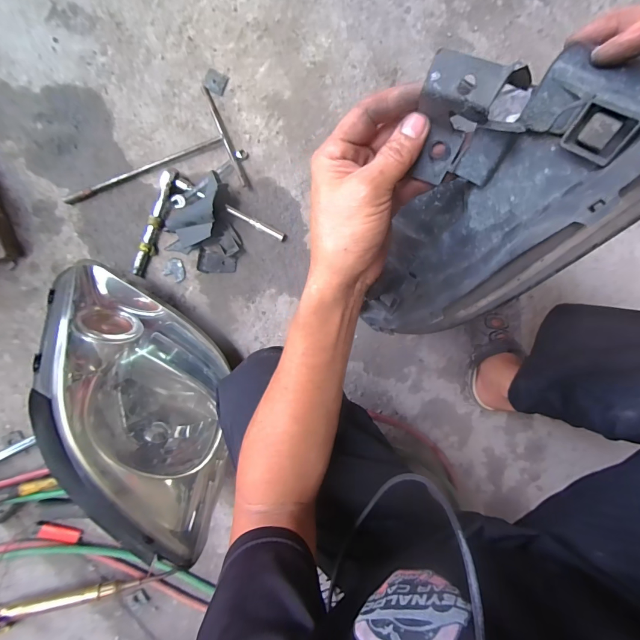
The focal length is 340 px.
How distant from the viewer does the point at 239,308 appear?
616 mm

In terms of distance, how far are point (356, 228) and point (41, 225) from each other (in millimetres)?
624

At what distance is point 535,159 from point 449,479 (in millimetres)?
649

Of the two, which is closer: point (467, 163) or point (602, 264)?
point (467, 163)

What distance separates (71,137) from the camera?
0.570 m

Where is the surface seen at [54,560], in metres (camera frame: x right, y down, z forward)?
(-0.490, 0.443, 0.622)

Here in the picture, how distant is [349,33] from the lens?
23.10 inches

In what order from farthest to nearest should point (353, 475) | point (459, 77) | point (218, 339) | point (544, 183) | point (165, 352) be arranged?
point (218, 339)
point (165, 352)
point (353, 475)
point (544, 183)
point (459, 77)

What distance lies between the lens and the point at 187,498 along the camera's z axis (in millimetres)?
512

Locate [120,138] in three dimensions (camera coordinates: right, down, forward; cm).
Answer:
(-34.3, -31.2, 57.8)

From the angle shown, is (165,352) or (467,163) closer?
(467,163)

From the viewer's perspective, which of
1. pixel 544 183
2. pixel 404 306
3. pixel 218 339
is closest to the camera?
pixel 544 183

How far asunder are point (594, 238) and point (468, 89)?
0.131 meters

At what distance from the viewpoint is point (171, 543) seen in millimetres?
474

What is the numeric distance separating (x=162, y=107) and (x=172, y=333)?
38.8 centimetres

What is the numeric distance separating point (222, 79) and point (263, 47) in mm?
89

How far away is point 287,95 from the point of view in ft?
1.946

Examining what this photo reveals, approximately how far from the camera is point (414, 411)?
2.187ft

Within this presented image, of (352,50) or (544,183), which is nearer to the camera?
(544,183)

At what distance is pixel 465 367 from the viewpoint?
0.662 meters

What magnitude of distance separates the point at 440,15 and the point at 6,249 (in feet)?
2.775

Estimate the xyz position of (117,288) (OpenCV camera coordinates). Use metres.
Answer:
(-0.303, -0.047, 0.506)

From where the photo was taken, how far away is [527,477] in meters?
0.707
